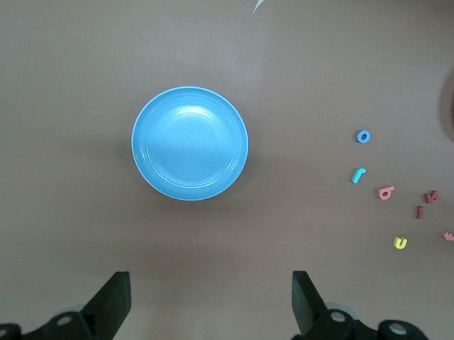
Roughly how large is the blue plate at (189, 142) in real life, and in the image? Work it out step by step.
Real size ≈ 19.6 cm
Opposite edges: (132, 143), (247, 143)
Size in the image = 247 - 132 = 115 px
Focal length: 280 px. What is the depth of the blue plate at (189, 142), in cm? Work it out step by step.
Depth = focal length · real size / size in the image = 280 · 19.6 / 115 = 47.7 cm
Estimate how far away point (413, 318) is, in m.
0.66
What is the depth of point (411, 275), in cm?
62.5
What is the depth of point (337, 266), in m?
0.59
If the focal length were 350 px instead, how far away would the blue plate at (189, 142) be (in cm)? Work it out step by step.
Depth = focal length · real size / size in the image = 350 · 19.6 / 115 = 59.7 cm
